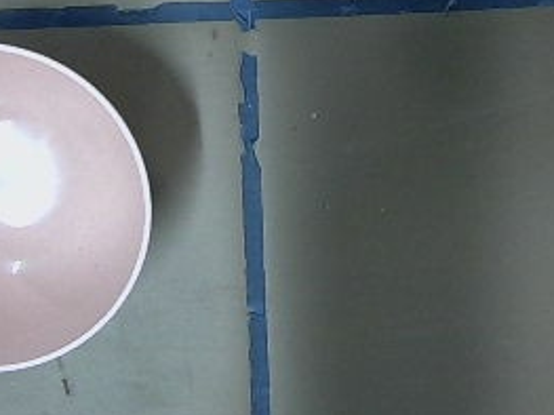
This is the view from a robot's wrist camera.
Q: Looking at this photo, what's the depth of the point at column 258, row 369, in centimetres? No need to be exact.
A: Roughly 52 centimetres.
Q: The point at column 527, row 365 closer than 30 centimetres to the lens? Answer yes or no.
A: No.
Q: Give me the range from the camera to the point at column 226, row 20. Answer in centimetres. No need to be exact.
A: 48 centimetres or so.
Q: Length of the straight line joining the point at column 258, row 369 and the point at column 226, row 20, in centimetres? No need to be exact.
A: About 18 centimetres apart.
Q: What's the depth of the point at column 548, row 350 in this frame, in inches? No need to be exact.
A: Depth: 21 inches.
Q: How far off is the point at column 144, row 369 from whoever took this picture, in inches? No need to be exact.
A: 21 inches from the camera.
